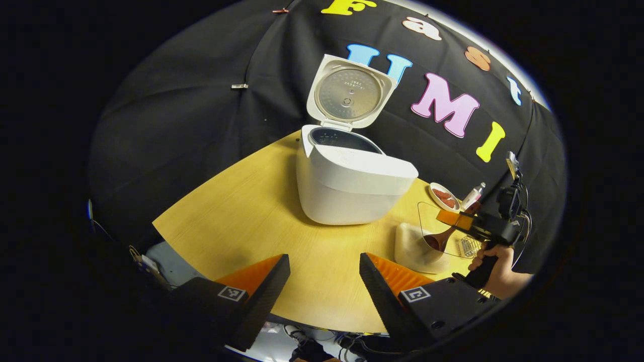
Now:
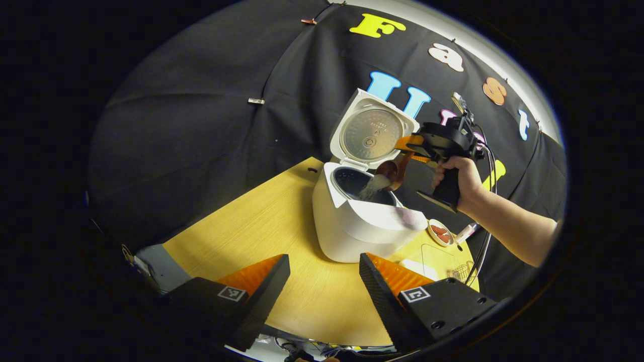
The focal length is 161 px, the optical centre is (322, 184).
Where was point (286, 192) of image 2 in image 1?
[271, 161]
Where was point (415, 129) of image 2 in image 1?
[394, 85]
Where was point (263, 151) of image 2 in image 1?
[253, 132]
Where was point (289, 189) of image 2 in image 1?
[274, 158]
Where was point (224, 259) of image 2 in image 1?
[205, 227]
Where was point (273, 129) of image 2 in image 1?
[260, 110]
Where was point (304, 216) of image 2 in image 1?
[289, 183]
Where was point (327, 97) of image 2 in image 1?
[307, 72]
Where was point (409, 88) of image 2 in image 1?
[389, 56]
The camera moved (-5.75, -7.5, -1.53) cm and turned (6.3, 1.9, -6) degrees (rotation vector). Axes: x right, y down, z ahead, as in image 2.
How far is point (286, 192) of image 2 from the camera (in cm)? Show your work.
Same point in image 1: (271, 161)
Lens distortion: small
With the camera's turn undone = (271, 161) rotated by (-6.3, -1.9, 6) degrees = (267, 173)
Parallax in x = 267 − 286 = -19 px
Pixels from centre = 267 − 322 = -55 px
Depth = (focal length × move right − pixels from centre × move ahead) / parallax = (161 × (-5.75) − (-55) × (-1.53)) / (-19) = (-925.75 − 84.15) / (-19) = -1009.9 / (-19) = 53.2 cm
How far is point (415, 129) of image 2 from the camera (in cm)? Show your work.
Same point in image 1: (394, 85)
Lens distortion: too large to triangulate
Depth by eye ≈ 41.5 cm
